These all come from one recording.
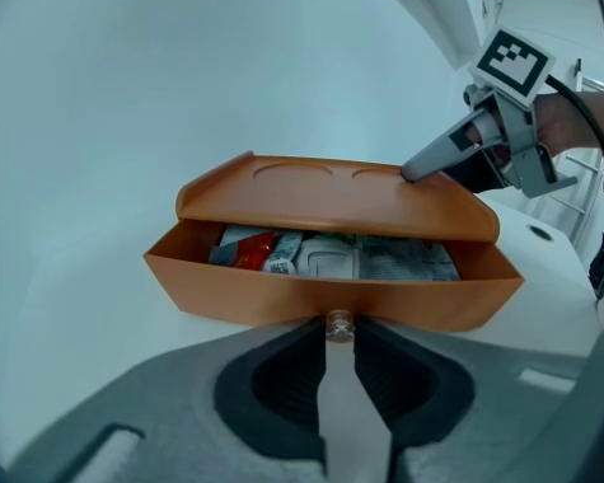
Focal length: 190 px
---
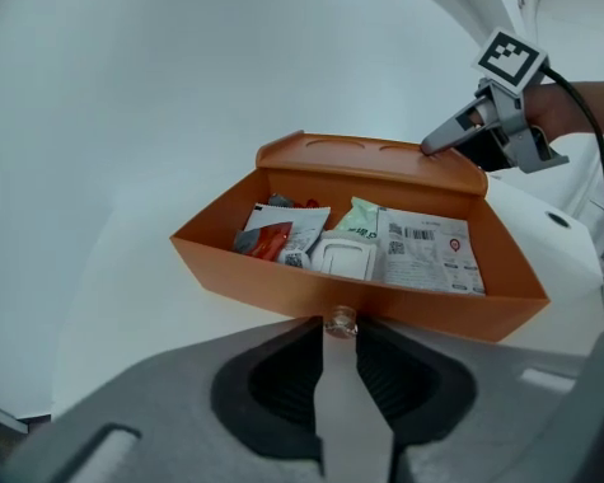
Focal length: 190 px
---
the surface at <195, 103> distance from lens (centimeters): 27.2
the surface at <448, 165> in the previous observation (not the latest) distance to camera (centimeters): 12.8
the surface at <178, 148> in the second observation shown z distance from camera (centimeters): 30.0
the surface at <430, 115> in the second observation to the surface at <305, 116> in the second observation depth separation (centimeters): 16.0
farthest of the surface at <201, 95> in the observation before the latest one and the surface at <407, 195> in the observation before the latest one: surface at <201, 95> in the observation before the latest one
